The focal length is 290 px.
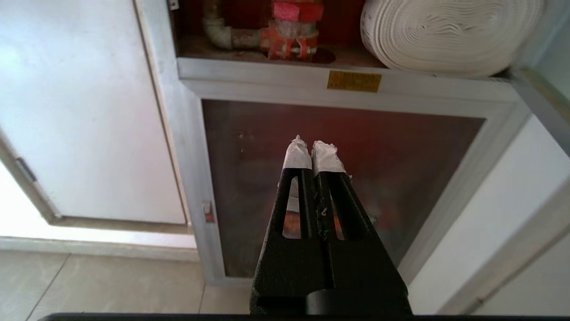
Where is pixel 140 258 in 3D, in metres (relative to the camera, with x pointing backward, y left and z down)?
(-1.251, 0.637, 0.426)

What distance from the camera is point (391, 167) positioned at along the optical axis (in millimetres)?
629

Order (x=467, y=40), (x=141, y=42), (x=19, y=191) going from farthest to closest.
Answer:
(x=19, y=191)
(x=141, y=42)
(x=467, y=40)

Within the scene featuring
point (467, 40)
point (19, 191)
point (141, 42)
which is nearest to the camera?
point (467, 40)

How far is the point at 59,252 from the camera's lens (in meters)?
1.231

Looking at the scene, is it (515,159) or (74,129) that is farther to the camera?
(74,129)

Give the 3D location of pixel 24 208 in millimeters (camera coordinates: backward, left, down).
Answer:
(-1079, 991, 178)

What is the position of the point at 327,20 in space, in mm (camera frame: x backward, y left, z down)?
(-577, -85, -285)

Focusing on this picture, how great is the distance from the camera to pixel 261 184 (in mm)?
681

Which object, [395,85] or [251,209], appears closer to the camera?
[395,85]

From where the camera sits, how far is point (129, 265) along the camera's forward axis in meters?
1.226

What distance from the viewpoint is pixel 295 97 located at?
0.523 m

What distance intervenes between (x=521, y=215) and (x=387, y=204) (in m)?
0.262

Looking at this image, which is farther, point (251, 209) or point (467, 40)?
point (251, 209)

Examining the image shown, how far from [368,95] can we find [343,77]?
0.192 ft

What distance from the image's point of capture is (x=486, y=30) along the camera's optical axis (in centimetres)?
47.0

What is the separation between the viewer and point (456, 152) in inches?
23.31

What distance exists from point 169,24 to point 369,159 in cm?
45.2

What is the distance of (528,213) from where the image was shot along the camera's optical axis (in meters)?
0.524

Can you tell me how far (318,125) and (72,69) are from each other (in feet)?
2.168

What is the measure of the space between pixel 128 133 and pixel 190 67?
49.2 centimetres

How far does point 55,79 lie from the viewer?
756 millimetres

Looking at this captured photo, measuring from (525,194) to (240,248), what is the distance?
2.303ft
